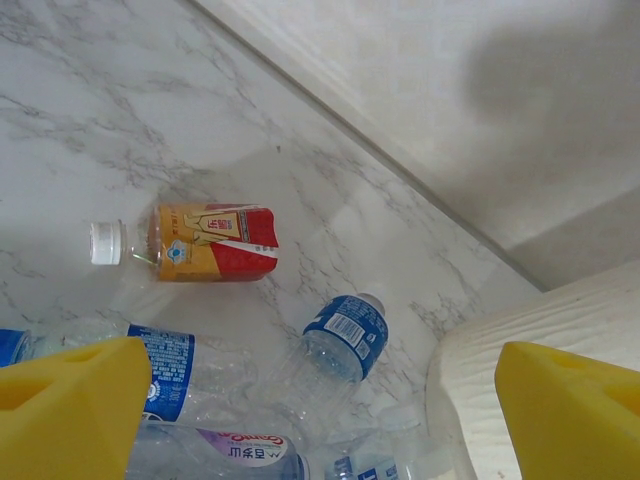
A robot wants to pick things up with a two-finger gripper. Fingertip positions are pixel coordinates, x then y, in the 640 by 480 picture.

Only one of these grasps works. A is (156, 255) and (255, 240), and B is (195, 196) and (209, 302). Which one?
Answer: B

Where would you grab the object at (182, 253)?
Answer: [[199, 200], [221, 296]]

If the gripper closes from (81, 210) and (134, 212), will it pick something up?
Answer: No

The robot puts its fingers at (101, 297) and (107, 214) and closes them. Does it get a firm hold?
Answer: Yes

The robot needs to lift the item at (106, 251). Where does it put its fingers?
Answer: [[76, 249], [132, 248]]

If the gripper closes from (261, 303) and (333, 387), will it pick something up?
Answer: No

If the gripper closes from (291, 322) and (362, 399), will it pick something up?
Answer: Yes

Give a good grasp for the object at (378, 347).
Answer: [[309, 306], [369, 375]]

